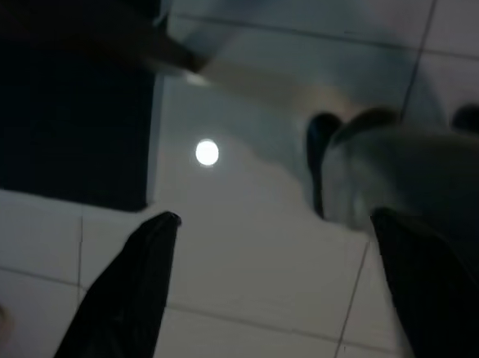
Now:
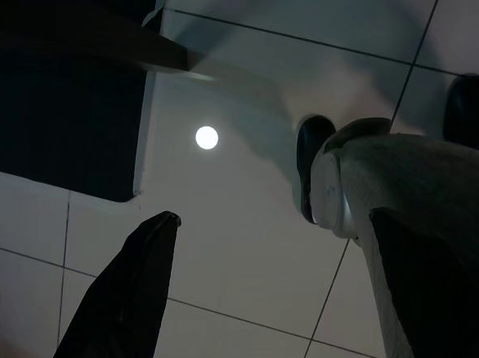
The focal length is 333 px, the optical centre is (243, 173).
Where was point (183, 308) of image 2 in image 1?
[200, 319]
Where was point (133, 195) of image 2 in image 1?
[146, 204]
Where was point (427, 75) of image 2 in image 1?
[434, 60]
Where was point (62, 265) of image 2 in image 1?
[77, 284]
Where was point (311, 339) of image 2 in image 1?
[340, 341]
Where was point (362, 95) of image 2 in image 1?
[370, 86]
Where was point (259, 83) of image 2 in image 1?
[267, 82]
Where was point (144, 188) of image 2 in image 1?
[157, 198]
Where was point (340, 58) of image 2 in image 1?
[346, 50]
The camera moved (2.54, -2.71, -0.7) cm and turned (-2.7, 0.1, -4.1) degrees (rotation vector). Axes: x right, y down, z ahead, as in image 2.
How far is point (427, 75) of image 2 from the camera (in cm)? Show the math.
In image 1: (434, 60)
Lens distortion: small
Corrected for the turn = (434, 60) rotated by (2.7, -0.1, 4.1) degrees = (445, 57)
Parallax in x = 445 - 427 = 18 px
Pixels from centre = 445 - 243 = 202 px
Depth = (focal length · move right - pixels from centre · move ahead) / parallax = (333 · 2.54 - 202 · (-0.7)) / 18 = (845.82 - (-141.4)) / 18 = 987.22 / 18 = 54.8 cm
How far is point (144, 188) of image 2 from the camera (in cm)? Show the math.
In image 1: (157, 198)
Lens distortion: small
Corrected for the turn = (157, 198) rotated by (2.7, -0.1, 4.1) degrees = (156, 176)
Parallax in x = 156 - 144 = 12 px
Pixels from centre = 156 - 243 = -87 px
Depth = (focal length · move right - pixels from centre · move ahead) / parallax = (333 · 2.54 - (-87) · (-0.7)) / 12 = (845.82 - 60.9) / 12 = 784.92 / 12 = 65.4 cm
